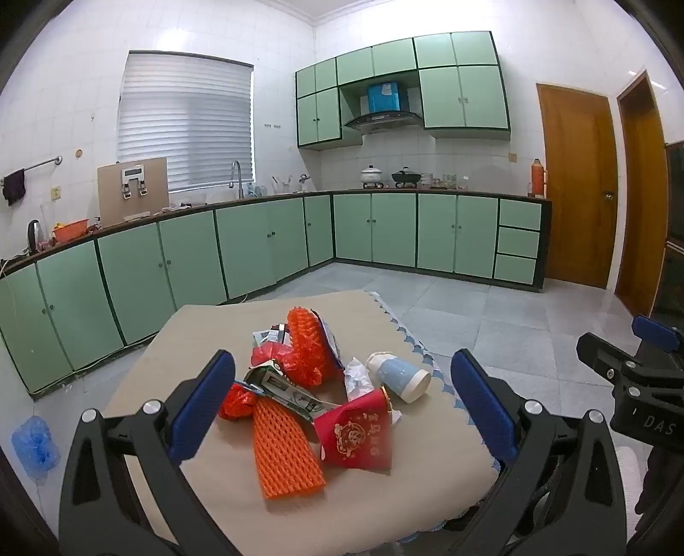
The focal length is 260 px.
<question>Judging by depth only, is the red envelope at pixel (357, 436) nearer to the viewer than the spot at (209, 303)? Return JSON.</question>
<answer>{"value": true}</answer>
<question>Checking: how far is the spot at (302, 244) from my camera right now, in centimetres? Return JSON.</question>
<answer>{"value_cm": 244.3}</answer>
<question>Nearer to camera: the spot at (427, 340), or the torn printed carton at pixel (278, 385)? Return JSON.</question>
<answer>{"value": "torn printed carton at pixel (278, 385)"}</answer>
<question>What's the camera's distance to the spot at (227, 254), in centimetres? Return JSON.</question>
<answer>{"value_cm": 179.0}</answer>
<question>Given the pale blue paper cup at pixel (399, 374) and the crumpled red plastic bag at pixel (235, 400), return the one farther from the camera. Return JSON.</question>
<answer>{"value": "pale blue paper cup"}</answer>
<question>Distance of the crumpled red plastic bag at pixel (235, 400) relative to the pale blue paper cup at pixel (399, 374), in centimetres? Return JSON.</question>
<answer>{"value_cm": 20.9}</answer>
